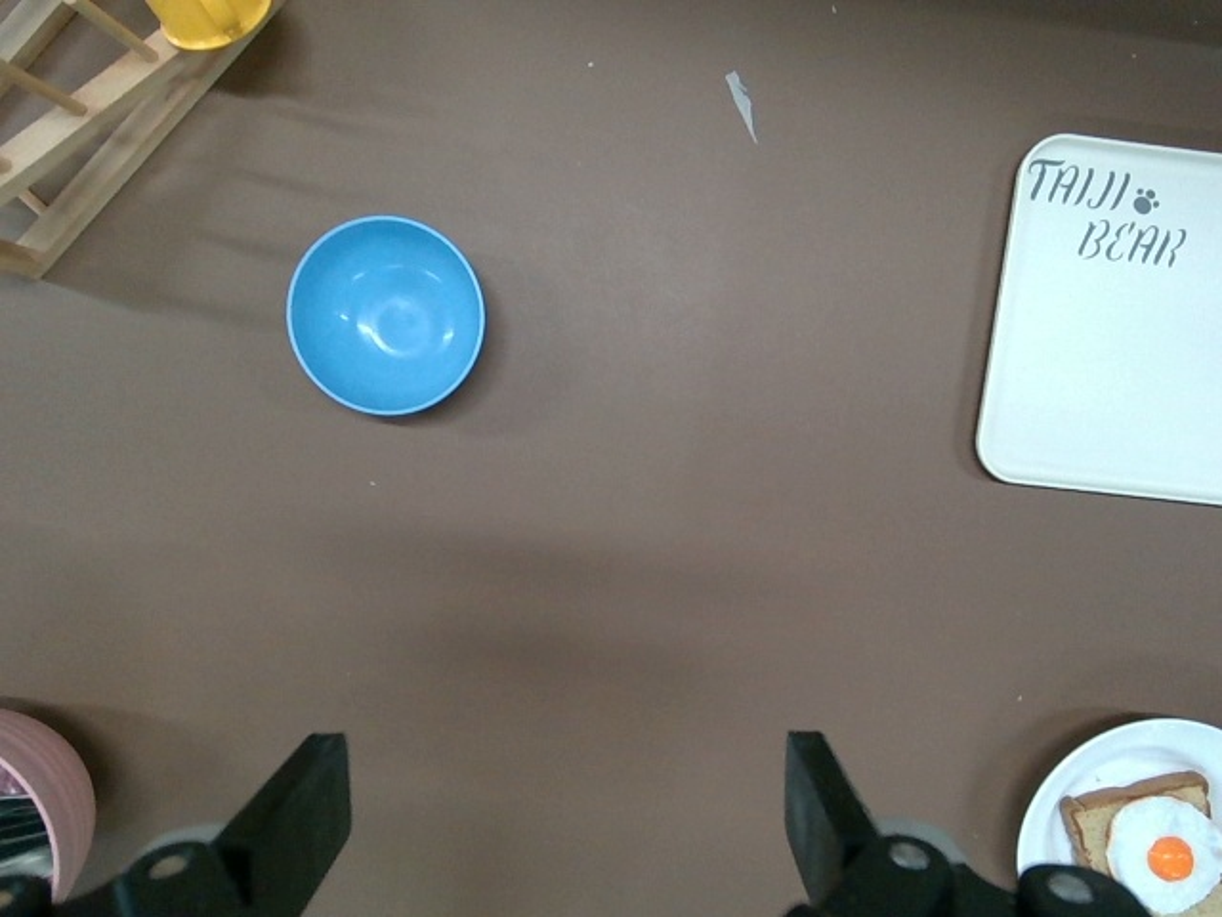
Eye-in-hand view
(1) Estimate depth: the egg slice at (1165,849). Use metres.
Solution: About 0.584 meters
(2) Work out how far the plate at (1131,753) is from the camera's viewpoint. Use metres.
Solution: About 0.587 meters
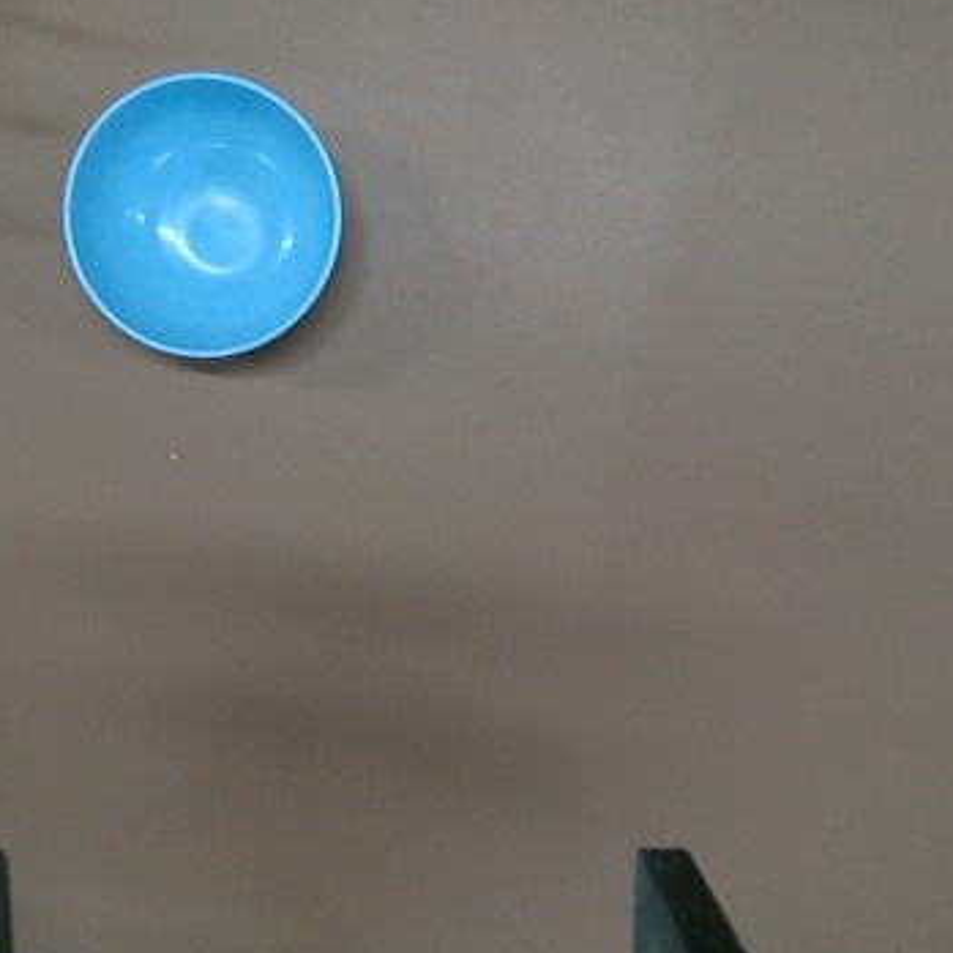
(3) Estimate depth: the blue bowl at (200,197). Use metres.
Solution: About 0.543 meters
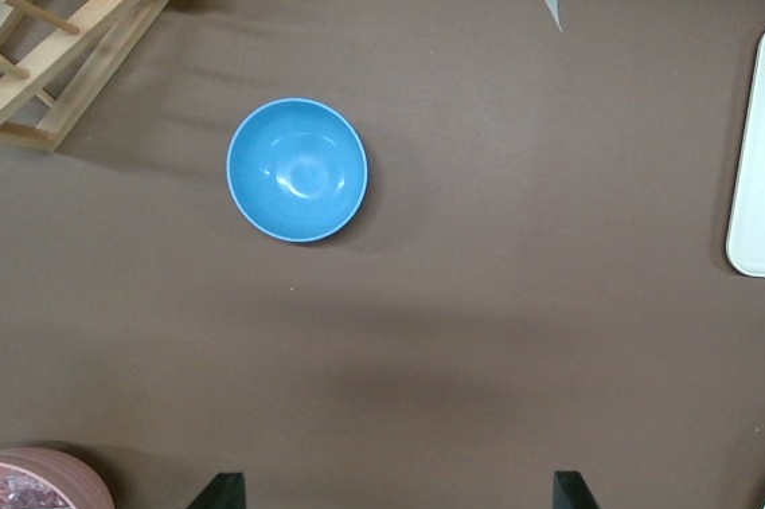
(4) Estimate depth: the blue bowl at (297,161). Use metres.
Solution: About 0.529 meters
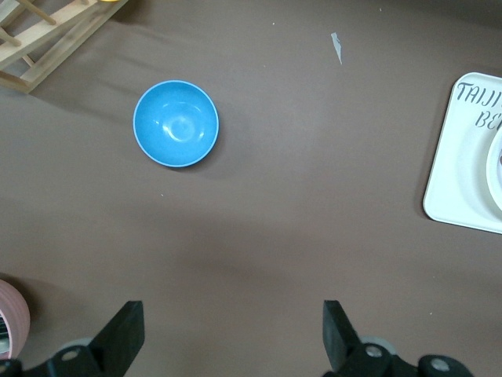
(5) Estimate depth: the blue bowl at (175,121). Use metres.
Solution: About 0.513 meters
